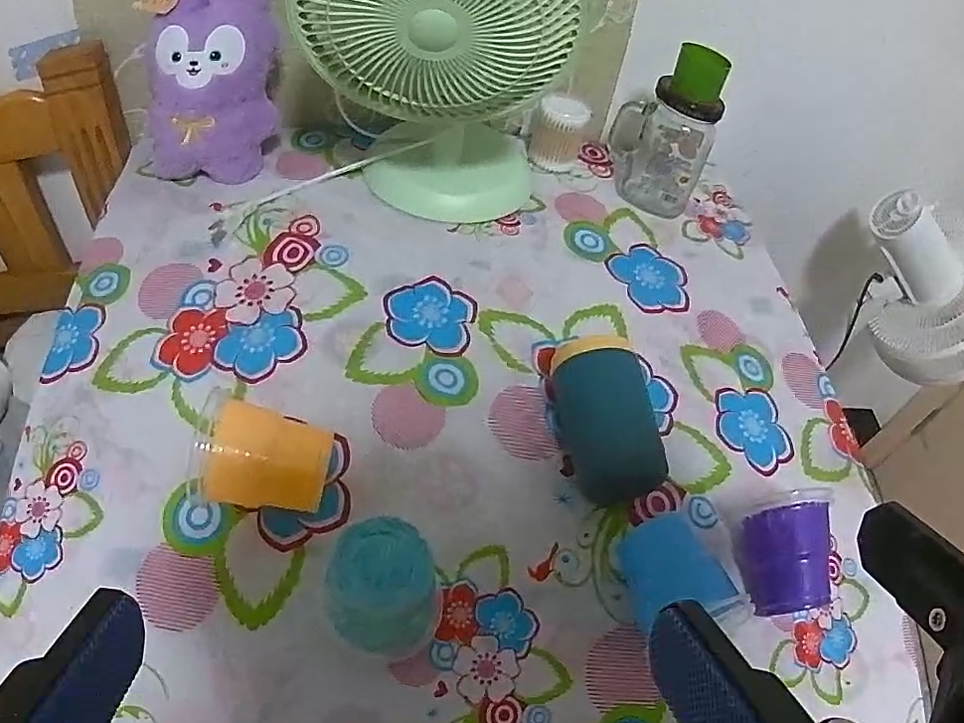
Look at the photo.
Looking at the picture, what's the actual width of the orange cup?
~0.082 metres.
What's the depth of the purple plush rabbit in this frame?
~0.516 metres.
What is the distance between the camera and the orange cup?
~0.354 metres.
